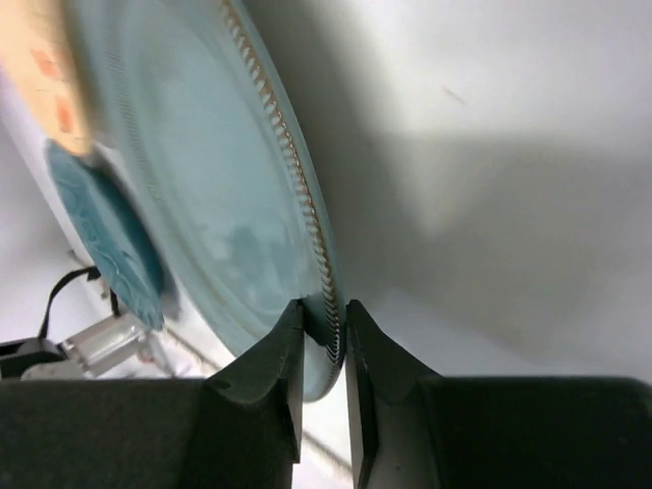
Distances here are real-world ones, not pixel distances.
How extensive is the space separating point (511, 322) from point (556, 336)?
0.041 ft

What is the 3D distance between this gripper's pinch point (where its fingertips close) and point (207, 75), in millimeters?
101

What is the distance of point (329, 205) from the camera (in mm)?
157

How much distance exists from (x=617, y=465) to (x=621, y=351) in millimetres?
88

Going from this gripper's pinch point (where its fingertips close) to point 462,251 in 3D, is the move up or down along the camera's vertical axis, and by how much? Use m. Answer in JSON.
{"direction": "up", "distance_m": 0.021}

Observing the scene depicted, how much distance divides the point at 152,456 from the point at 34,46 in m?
0.389

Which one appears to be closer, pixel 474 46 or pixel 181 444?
pixel 181 444

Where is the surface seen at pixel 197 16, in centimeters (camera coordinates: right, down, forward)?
(-4.8, -8.1, 13.8)

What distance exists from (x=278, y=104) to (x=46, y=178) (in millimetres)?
633

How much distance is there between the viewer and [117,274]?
450 mm

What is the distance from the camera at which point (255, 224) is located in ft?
0.586

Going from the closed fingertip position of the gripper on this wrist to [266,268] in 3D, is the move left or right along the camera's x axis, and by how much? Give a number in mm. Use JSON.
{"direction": "left", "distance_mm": 28}

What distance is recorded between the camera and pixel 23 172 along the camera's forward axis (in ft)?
2.400

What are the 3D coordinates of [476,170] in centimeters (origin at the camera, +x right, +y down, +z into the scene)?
(3.8, -2.1, 10.7)

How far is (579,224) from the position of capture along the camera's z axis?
94 millimetres

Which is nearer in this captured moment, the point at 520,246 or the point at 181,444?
the point at 181,444

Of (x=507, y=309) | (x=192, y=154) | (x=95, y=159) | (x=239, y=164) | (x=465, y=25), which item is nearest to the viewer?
(x=465, y=25)

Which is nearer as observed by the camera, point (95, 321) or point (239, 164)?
point (239, 164)

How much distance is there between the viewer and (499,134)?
98 millimetres

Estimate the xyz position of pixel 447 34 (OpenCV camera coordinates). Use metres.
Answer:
(0.028, -0.052, 0.096)

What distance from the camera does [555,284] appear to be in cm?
10.5

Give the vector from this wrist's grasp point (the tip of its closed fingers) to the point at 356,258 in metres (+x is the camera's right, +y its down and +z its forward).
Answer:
(0.012, -0.018, 0.011)

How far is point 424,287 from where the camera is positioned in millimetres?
140

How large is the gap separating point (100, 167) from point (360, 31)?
300 millimetres

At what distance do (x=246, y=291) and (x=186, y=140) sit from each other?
0.082 m

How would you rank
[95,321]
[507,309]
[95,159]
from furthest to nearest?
1. [95,321]
2. [95,159]
3. [507,309]

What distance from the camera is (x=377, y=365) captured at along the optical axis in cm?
8.6
